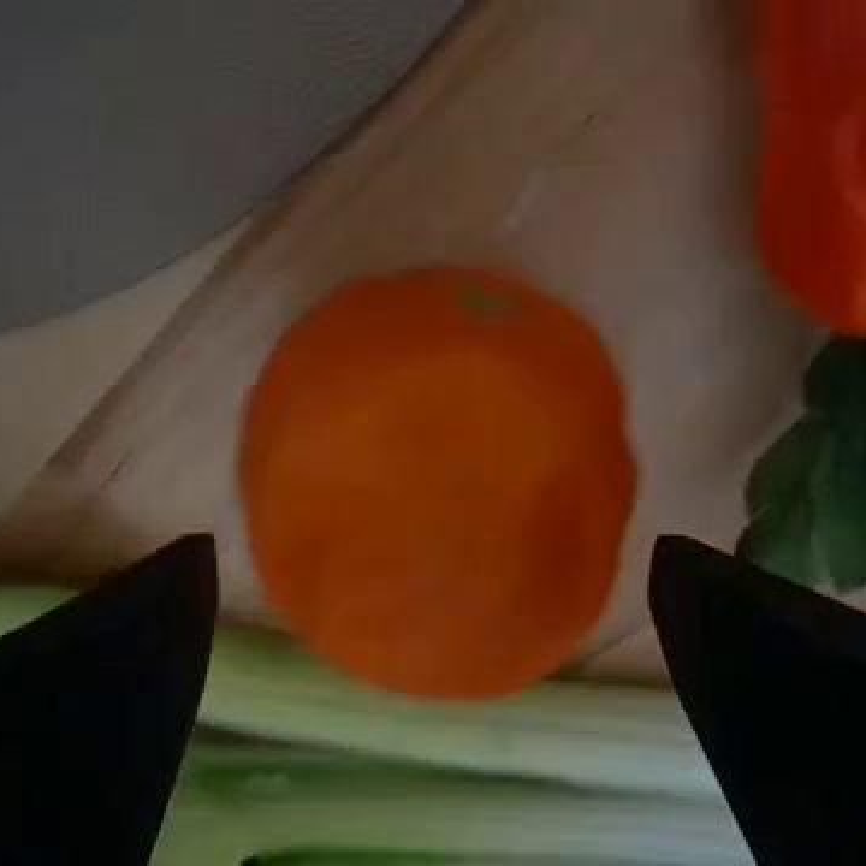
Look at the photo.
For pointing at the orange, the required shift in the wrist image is up.
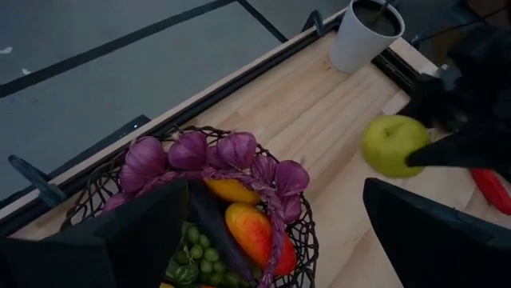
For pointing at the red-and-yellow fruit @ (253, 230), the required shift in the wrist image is down.
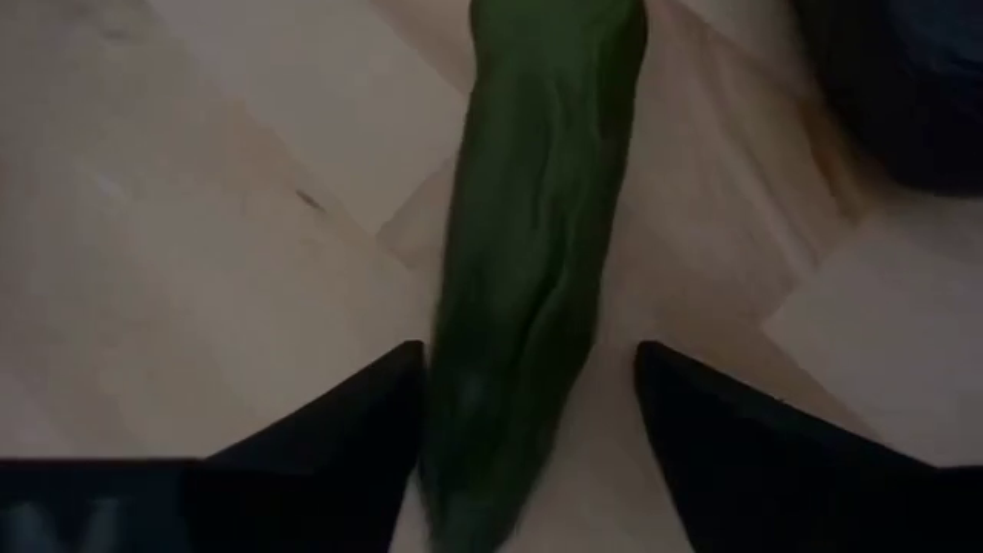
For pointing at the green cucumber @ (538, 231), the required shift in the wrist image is up.
